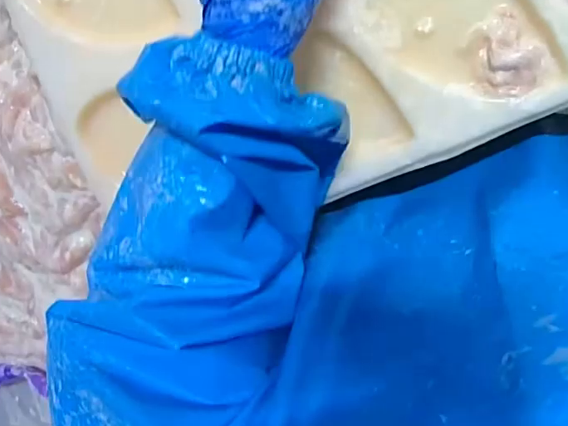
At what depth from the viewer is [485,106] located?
30.3 centimetres

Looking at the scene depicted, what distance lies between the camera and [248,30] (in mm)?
220

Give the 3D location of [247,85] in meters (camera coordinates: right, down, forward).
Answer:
(-0.017, -0.055, 0.223)

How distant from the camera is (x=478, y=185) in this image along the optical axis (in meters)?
0.343

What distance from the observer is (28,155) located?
1.340 ft

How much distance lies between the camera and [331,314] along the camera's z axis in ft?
0.940

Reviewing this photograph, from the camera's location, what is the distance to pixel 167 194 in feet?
0.777

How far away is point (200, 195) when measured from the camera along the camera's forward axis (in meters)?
0.239

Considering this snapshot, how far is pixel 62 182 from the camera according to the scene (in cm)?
40.0

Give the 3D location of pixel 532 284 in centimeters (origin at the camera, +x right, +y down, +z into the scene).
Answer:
(11.5, 3.7, 22.2)

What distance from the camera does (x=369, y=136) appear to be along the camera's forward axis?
335 millimetres
